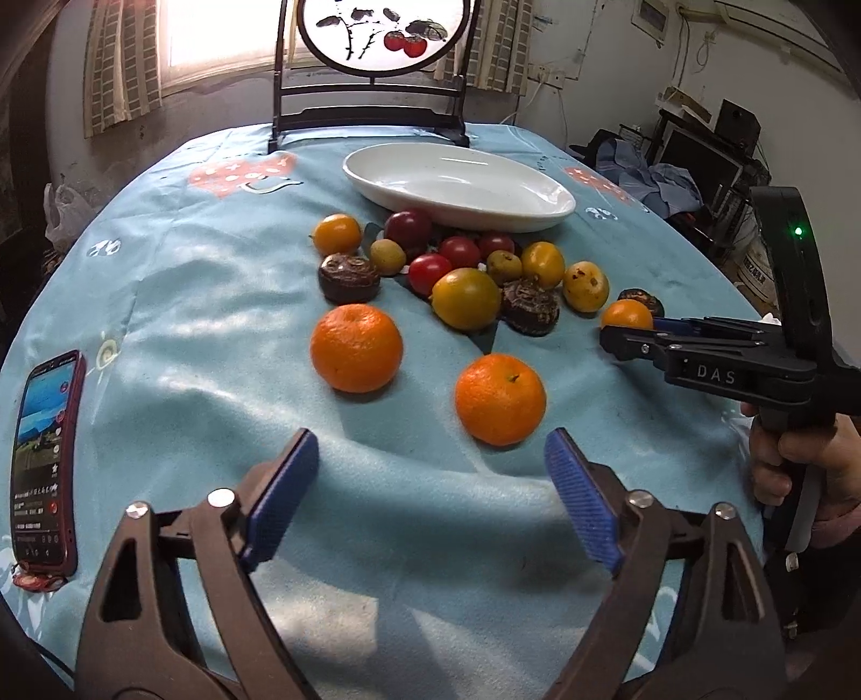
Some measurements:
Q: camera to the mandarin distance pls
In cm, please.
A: 13.9 cm
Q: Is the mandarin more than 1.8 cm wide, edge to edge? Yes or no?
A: yes
